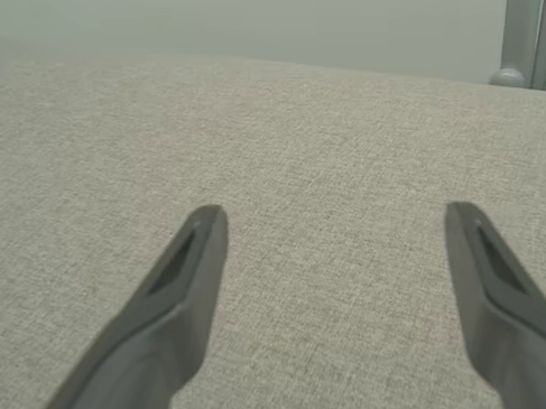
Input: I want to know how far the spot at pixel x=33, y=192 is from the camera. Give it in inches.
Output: That's 10.5 in.
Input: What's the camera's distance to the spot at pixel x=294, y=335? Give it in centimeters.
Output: I'd say 17.9 cm.
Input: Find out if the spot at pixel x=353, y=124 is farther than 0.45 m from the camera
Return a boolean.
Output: False
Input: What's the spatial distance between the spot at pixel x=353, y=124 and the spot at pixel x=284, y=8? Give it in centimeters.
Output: About 39.1 cm apart.
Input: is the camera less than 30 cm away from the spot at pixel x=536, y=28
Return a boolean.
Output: False
